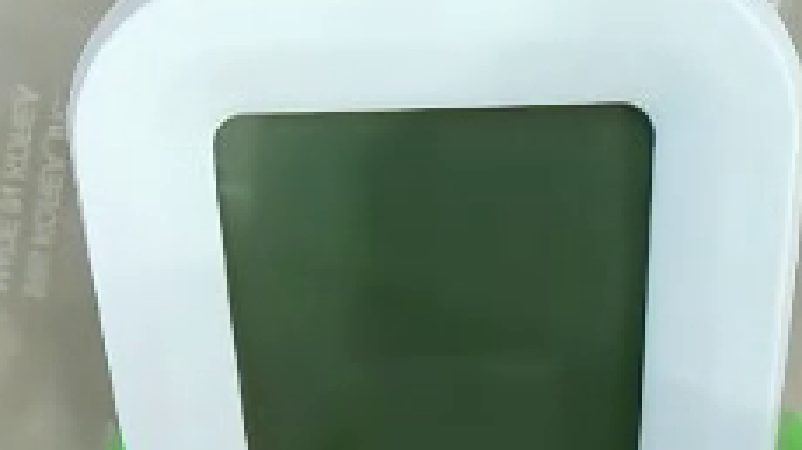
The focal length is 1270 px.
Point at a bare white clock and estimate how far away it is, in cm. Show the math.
Position in the image: (441, 354)
Endpoints: (119, 401), (778, 386)
Apparent size = sqrt((778 - 119)**2 + (401 - 386)**2) = 659 px
Real size ~ 6.0 cm
Distance = focal length * real size / apparent size = 1270 * 6.0 / 659 = 11.6 cm
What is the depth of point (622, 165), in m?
0.105
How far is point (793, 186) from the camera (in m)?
0.106
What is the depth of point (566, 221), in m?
0.107
